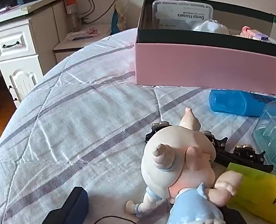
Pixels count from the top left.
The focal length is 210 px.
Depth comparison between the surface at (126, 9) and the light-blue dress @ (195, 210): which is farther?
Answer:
the surface at (126, 9)
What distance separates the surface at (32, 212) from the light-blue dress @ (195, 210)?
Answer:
roughly 0.095 metres
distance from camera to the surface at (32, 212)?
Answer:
roughly 0.102 metres
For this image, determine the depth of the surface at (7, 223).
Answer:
roughly 0.095 metres
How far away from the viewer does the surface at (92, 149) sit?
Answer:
roughly 0.140 metres
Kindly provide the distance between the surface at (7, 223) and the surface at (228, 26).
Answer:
roughly 0.453 metres
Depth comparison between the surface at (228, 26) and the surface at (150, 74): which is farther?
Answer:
the surface at (228, 26)
